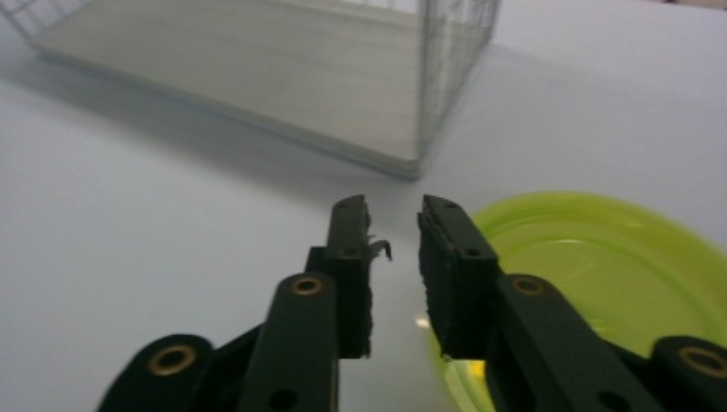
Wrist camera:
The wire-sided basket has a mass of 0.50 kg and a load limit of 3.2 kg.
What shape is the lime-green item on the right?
The lime-green item is round.

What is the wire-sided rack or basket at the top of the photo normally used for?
It is normally used for holding or storing things.

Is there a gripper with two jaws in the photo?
Yes, there is.

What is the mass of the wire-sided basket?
The wire-sided basket has a mass of 0.50 kg.

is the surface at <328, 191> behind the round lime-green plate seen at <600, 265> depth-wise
Yes.

